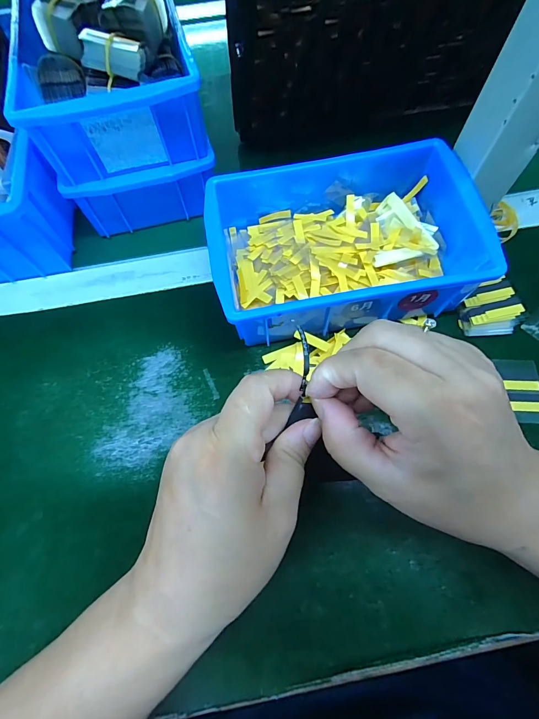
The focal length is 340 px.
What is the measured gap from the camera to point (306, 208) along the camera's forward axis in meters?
0.319

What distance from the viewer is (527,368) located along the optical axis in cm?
27.5

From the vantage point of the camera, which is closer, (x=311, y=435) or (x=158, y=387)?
(x=311, y=435)

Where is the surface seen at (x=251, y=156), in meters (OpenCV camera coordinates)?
(-0.022, -0.240, 0.407)

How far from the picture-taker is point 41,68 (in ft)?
0.857

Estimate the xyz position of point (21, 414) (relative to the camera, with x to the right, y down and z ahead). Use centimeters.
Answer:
(-19.6, 4.4, 27.1)

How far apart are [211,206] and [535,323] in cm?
28.3

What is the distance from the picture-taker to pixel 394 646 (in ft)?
0.678

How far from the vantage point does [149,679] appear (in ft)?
0.449

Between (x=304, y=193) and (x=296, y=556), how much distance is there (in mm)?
295

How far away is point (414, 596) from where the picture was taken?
21.7 centimetres

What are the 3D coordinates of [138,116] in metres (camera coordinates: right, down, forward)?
(-0.096, -0.177, 0.251)

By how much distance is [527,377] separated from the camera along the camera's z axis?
0.898ft

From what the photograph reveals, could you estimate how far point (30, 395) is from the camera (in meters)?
0.277

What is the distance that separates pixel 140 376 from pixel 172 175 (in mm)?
172

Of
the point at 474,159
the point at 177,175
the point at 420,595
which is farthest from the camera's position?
the point at 177,175

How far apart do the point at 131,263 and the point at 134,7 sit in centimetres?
18.7

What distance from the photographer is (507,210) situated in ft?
1.078

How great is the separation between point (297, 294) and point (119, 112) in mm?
183

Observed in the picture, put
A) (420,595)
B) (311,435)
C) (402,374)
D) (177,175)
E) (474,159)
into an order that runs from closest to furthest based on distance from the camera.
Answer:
1. (402,374)
2. (311,435)
3. (420,595)
4. (474,159)
5. (177,175)

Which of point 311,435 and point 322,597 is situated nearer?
point 311,435

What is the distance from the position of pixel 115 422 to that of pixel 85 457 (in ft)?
0.106
